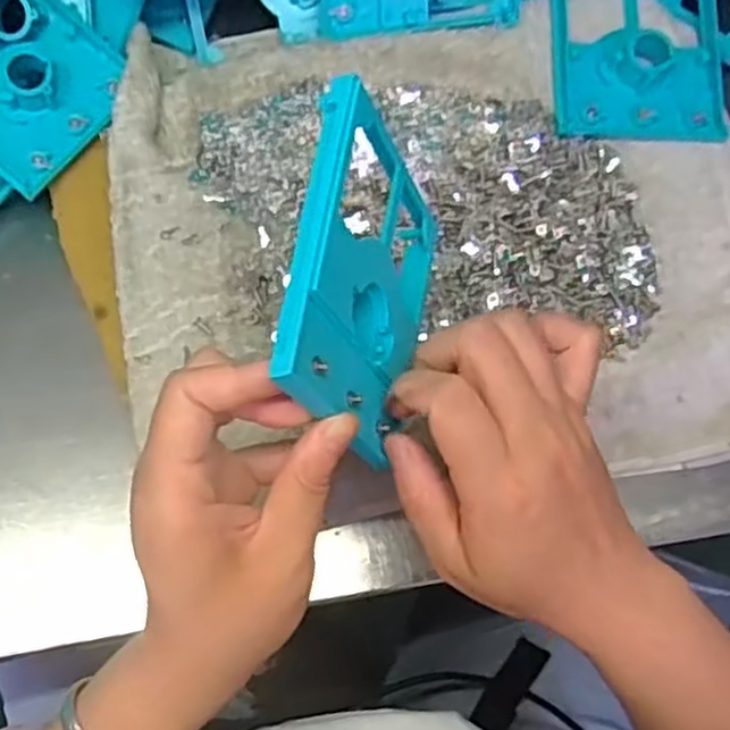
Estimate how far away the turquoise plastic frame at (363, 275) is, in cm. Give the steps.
Edges: (368, 93), (307, 413)
Actual span ≈ 12.2 cm
Apparent span = √((368 - 307)² + (413 - 93)²) = 326 px
Focal length ≈ 810 px
Depth = focal length · actual span / apparent span = 810 · 12.2 / 326 = 30.3 cm
